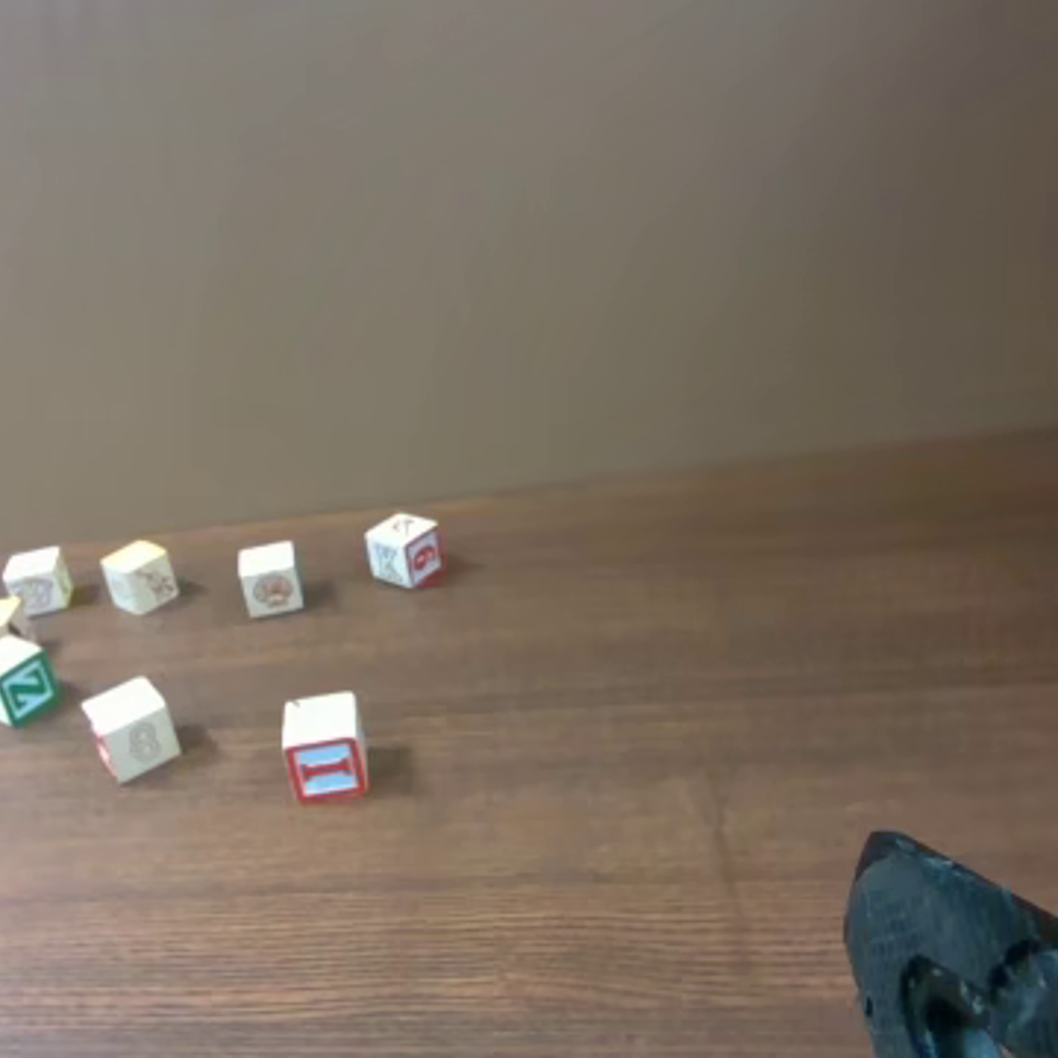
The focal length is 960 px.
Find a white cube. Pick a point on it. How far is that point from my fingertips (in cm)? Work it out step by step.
Where the fingertips would meet: pixel (388, 876), depth ~ 9.5 cm
White cube: pixel (127, 715), depth ~ 41.0 cm
Forward = object depth - fingertip depth = 41.0 - 9.5 = 31.5 cm
Right of the fingertips ~ -11.3 cm
Down from the fingertips ~ 4.7 cm
Total distance = sqrt(forward**2 + right**2 + down**2) = sqrt(31.5**2 + (-11.3)**2 + 4.7**2) = 33.8 cm
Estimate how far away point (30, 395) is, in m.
0.627
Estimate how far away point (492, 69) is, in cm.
52.6
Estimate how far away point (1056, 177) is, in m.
0.531
